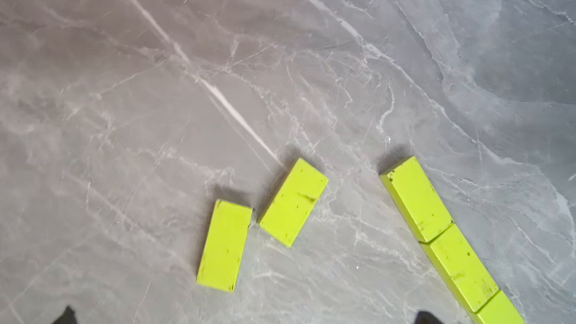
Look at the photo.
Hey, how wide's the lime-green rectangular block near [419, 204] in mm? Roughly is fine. about 33 mm
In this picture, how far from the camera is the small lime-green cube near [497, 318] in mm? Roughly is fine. about 268 mm
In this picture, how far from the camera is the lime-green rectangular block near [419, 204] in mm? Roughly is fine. about 276 mm
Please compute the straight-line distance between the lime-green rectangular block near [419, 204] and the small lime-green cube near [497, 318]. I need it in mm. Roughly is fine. about 102 mm
